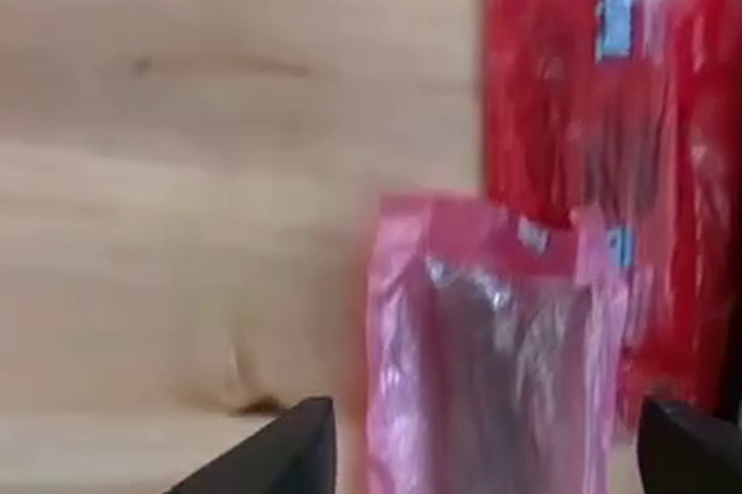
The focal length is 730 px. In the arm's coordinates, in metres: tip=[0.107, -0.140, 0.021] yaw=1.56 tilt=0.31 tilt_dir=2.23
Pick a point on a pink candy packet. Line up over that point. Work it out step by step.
Pink candy packet: at (497, 437)
Spot straight below the gripper: (443, 370)
Offset right in the picture ≈ 0.011 m
Offset up in the picture ≈ -0.014 m
Picture right, in the arm's axes = (cos(yaw), sin(yaw)) = (cos(1.56), sin(1.56)) = (0.011, 1.000)
Picture up, in the arm's axes = (-sin(yaw), cos(yaw)) = (-1.000, 0.011)
Move = offset right × picture right + offset up × picture up = 0.011 × (0.011, 1.000) + (-0.014) × (-1.000, 0.011) = (0.014, 0.011) m
Target = tip + move = (0.107, -0.140) + (0.014, 0.011) = (0.121, -0.129) m
Distance to move = √(0.014² + 0.011²) = 0.018 m
Lined up already (within 0.02 m)? 0.018 < 0.02, so yes
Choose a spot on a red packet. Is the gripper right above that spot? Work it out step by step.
Red packet: at (622, 124)
Spot straight below the gripper: (443, 370)
Offset right in the picture ≈ 0.036 m
Offset up in the picture ≈ 0.047 m
Picture right, in the arm's axes = (cos(yaw), sin(yaw)) = (cos(1.56), sin(1.56)) = (0.011, 1.000)
Picture up, in the arm's axes = (-sin(yaw), cos(yaw)) = (-1.000, 0.011)
Move = offset right × picture right + offset up × picture up = 0.036 × (0.011, 1.000) + 0.047 × (-1.000, 0.011) = (-0.047, 0.037) m
Target = tip + move = (0.107, -0.140) + (-0.047, 0.037) = (0.060, -0.103) m
Distance to move = √((-0.047)² + 0.037²) = 0.060 m
Lined up (within 0.02 m)? 0.060 ≥ 0.02, so no
